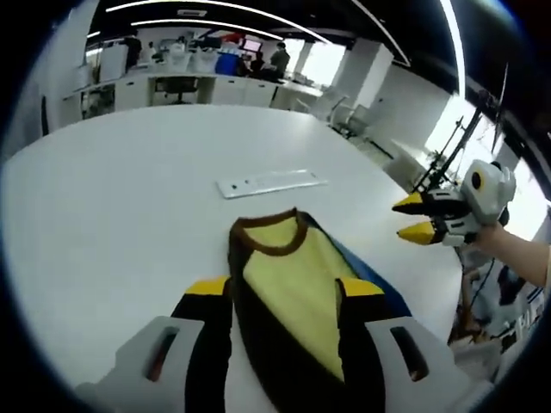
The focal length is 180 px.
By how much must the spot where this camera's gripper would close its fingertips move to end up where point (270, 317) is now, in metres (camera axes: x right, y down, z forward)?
(-0.012, 0.093, 0.069)

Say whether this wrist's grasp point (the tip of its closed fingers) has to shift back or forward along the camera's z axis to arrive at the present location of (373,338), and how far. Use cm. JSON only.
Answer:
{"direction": "back", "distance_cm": 7.0}

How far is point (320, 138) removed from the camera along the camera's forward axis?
0.767 metres

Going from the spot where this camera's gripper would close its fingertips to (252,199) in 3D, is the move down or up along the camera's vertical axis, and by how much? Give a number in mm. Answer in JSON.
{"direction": "up", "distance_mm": 57}

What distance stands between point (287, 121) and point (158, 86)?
300.5cm

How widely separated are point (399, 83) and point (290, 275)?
5.395 meters

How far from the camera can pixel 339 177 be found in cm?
54.9

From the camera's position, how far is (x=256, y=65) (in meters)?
3.385

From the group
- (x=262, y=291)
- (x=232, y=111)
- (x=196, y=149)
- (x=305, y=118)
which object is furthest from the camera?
(x=305, y=118)

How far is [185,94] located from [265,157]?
9.433 ft

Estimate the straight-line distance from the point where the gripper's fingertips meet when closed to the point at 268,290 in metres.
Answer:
0.117

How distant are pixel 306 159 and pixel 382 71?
14.838 ft

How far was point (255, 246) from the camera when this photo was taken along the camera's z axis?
0.271m

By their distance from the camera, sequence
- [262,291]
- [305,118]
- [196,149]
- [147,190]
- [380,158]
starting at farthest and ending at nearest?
1. [380,158]
2. [305,118]
3. [196,149]
4. [147,190]
5. [262,291]

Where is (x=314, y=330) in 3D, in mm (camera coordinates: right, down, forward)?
(41, 165, 190)

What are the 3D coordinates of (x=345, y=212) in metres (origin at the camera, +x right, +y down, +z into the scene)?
(0.152, 0.026, 0.424)

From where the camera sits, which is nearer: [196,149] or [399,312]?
[399,312]

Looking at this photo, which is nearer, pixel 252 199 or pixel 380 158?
pixel 252 199

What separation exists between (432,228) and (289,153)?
0.459 metres

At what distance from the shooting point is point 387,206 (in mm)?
529

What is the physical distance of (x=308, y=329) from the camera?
190 mm

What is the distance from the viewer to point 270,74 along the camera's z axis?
2.146 meters

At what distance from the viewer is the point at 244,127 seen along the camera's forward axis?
603 millimetres

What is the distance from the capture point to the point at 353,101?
3.462 meters

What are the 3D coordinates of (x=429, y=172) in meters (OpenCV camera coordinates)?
(1.431, -0.292, 1.344)

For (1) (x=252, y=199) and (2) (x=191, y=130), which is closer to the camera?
(1) (x=252, y=199)

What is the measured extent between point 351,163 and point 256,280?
59.6 cm
